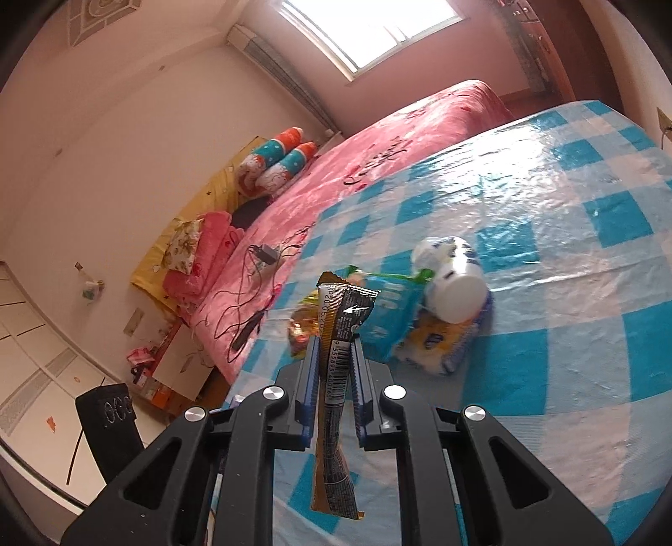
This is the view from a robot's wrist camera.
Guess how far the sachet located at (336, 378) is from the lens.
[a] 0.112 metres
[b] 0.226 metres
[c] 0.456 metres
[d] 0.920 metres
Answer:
[a]
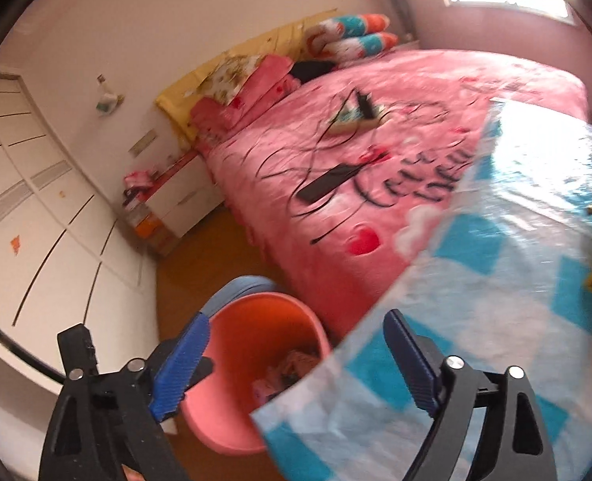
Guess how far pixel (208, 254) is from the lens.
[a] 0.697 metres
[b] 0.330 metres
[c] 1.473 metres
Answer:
[c]
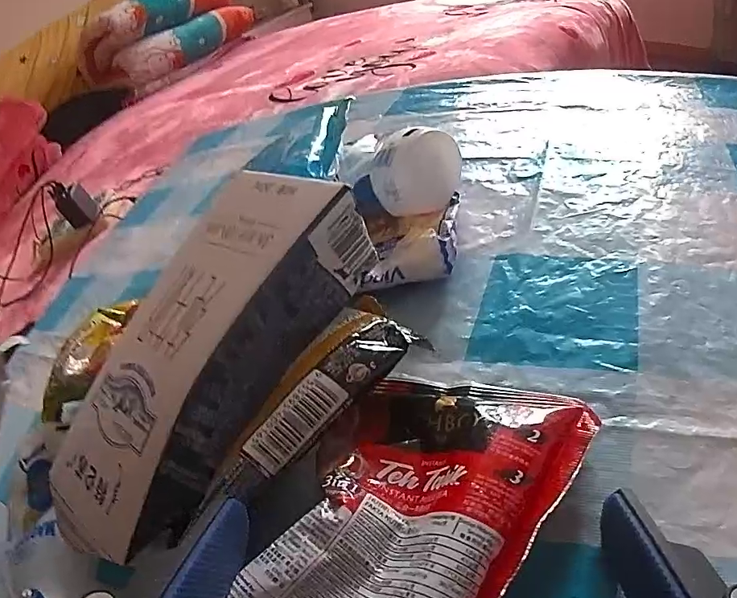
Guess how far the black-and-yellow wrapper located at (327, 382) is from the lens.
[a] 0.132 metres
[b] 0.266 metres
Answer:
[a]
